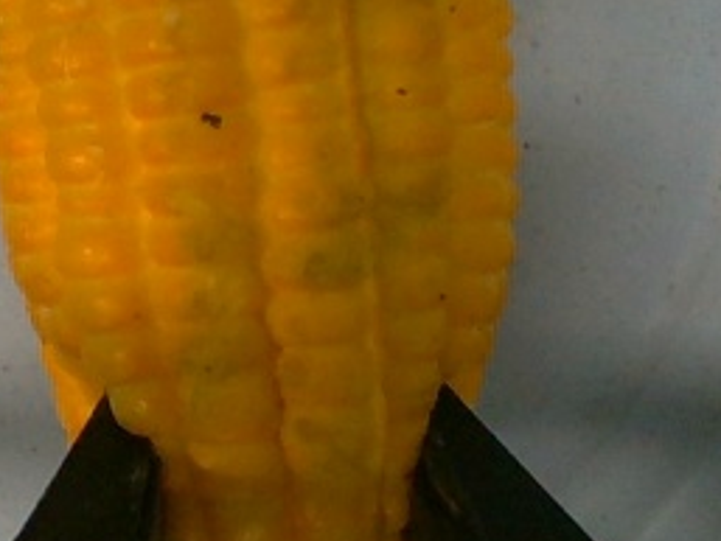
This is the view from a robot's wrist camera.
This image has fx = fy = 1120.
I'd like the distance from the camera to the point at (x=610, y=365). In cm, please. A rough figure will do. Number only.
14

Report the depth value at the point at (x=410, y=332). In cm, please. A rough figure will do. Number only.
9

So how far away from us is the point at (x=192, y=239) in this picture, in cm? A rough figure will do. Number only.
8

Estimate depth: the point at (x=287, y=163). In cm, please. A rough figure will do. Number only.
8

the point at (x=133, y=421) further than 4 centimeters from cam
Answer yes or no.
Yes

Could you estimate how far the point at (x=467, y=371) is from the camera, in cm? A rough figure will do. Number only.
10

